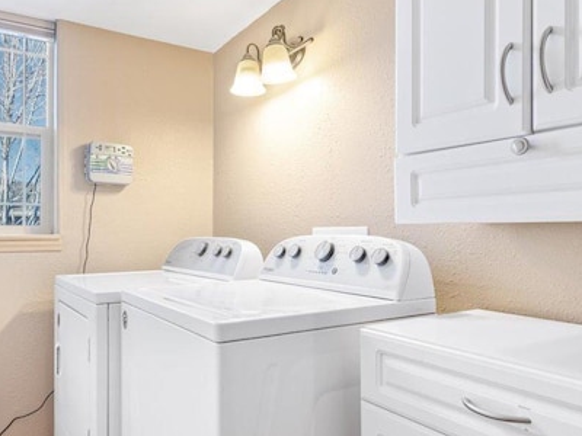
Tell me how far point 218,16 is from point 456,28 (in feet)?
5.08

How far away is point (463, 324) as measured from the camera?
3.85 feet

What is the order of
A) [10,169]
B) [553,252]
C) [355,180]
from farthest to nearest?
[10,169] → [355,180] → [553,252]

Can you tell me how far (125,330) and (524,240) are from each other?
1208mm

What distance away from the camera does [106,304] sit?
4.87ft

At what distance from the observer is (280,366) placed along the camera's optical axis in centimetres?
107

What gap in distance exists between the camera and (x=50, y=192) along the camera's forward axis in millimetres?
2325

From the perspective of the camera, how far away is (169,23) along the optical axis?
242cm

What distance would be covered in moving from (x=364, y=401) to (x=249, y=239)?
143 centimetres

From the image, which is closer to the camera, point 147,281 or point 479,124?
point 479,124

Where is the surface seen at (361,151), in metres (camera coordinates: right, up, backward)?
(0.26, 0.25, -1.81)

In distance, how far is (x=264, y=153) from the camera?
2343 millimetres

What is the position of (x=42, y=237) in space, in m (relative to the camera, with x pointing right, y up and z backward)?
(-1.23, -0.10, -2.19)

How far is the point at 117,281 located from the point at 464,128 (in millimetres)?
1426

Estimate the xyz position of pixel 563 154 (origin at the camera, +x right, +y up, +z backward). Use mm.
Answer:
(510, 116, -942)

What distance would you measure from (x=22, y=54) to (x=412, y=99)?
82.5 inches

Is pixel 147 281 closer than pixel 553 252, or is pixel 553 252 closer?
pixel 553 252

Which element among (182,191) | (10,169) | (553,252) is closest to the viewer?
(553,252)

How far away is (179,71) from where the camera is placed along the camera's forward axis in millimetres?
2683

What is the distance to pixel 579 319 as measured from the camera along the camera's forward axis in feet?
4.03

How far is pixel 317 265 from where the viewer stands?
1603 mm

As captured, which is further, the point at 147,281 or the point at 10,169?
the point at 10,169

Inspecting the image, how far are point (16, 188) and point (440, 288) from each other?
2.04m
